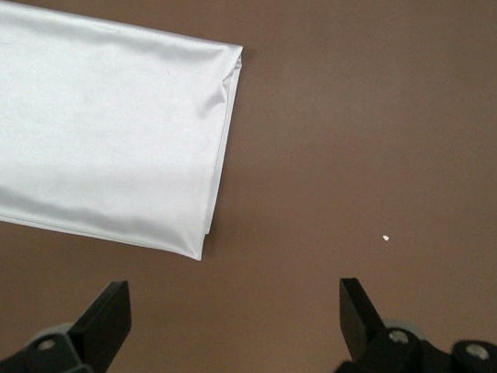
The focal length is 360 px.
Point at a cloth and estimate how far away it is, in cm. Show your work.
Position in the image: (82, 124)
Edge pixels: (63, 231), (103, 21)
Size in pixels = √((103 − 63)² + (231 − 21)²) = 214 px
Real size ≈ 34.4 cm
Distance = focal length × real size / size in pixels = 360 × 34.4 / 214 = 57.9 cm
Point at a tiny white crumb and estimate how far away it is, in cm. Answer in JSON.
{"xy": [385, 237], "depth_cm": 58.7}
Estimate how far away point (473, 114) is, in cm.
57.8
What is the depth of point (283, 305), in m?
0.593
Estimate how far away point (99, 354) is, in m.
0.120
